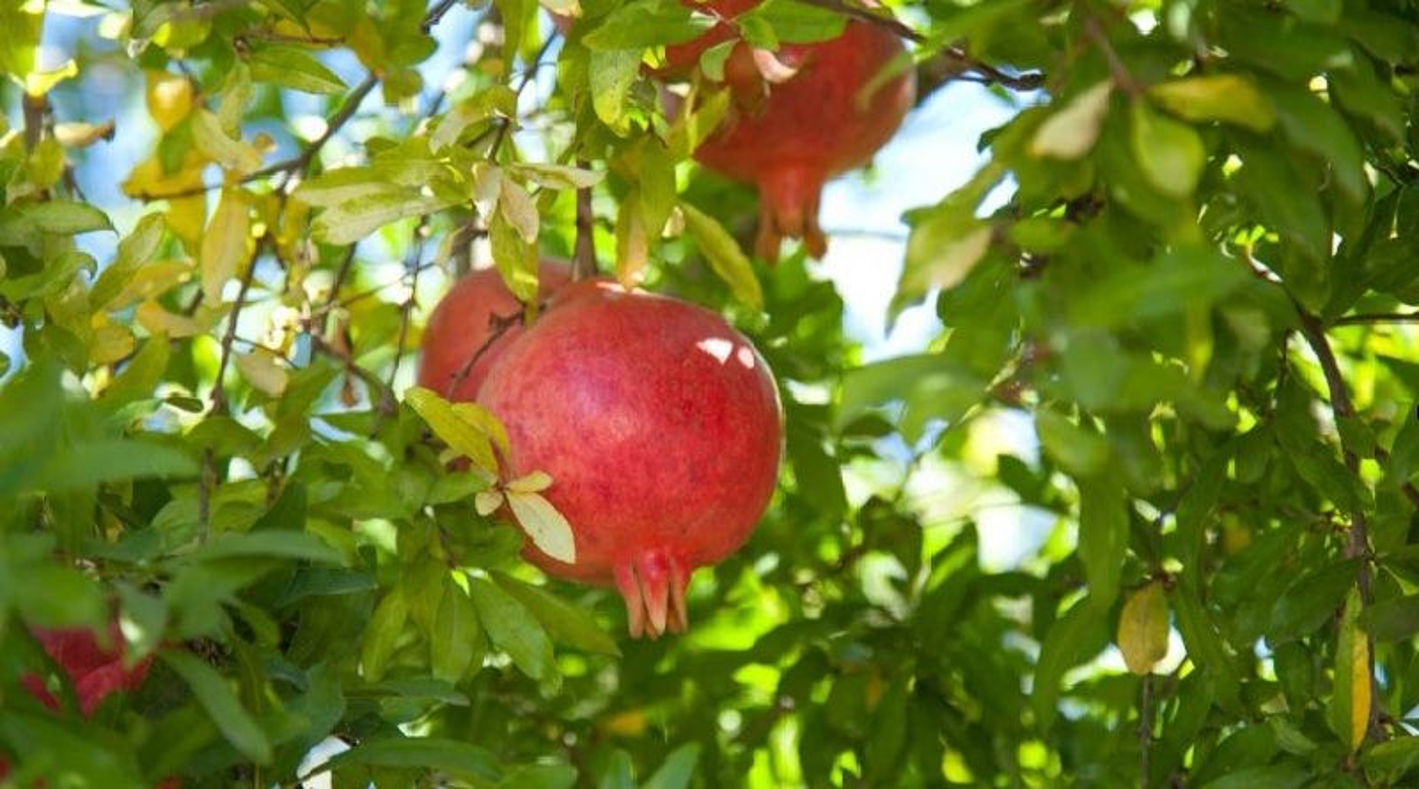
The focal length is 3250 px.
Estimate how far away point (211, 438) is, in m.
1.064
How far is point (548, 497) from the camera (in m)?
0.981
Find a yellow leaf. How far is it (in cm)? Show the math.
Position in the image: (224, 245)
Edge pixels: (210, 304), (236, 190)
Size in the image = √((236 − 210)² + (304 − 190)²) = 117 px
True size ≈ 4.1 cm
Distance from the camera = focal length × true size ÷ size in the image = 3250 × 4.1 ÷ 117 = 113.9 cm
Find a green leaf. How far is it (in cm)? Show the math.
Position in the image: (1159, 288)
Edge pixels: (1070, 312), (1244, 265)
Size in the image = √((1244 − 1070)² + (312 − 265)²) = 180 px
True size ≈ 4.2 cm
Distance from the camera = focal length × true size ÷ size in the image = 3250 × 4.2 ÷ 180 = 75.8 cm
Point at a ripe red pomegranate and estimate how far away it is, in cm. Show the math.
Position in the image: (639, 438)
Edge pixels: (586, 282), (685, 623)
Size in the image = √((685 − 586)² + (623 − 282)²) = 355 px
True size ≈ 10.7 cm
Distance from the camera = focal length × true size ÷ size in the image = 3250 × 10.7 ÷ 355 = 98.0 cm
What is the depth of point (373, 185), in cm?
99.9
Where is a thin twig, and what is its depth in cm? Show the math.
Position in the image: (1354, 467)
Edge pixels: (1318, 318), (1382, 736)
Size in the image = √((1382 − 1318)² + (736 − 318)²) = 423 px
True size ≈ 13.0 cm
Distance from the camera = focal length × true size ÷ size in the image = 3250 × 13.0 ÷ 423 = 99.9 cm
